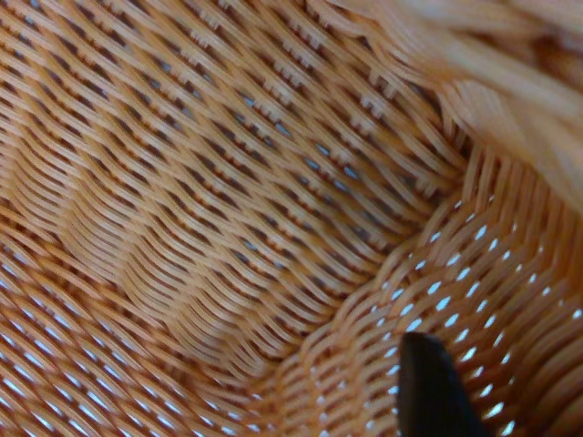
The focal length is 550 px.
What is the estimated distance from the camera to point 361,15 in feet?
0.490

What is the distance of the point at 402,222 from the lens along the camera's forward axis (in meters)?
0.160

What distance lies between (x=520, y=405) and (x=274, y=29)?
0.114 metres

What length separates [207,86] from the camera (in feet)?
0.562

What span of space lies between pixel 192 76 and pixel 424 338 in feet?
0.342

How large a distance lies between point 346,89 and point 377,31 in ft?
0.059

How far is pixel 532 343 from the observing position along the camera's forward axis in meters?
0.111

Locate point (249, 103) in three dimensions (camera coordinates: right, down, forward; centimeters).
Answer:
(-1.1, -3.6, 16.7)

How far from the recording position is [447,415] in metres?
0.093

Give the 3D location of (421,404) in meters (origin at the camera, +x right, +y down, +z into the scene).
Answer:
(0.023, 0.031, 0.096)

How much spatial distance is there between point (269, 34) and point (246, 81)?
0.051ft

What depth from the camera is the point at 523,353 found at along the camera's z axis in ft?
0.369

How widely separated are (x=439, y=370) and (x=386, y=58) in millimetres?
86

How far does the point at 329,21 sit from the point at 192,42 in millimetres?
42

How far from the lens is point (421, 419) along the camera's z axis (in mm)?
92

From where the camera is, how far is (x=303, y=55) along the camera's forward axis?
0.522ft

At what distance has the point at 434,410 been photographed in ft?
0.311

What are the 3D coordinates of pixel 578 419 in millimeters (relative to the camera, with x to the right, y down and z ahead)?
(53, 36, 102)
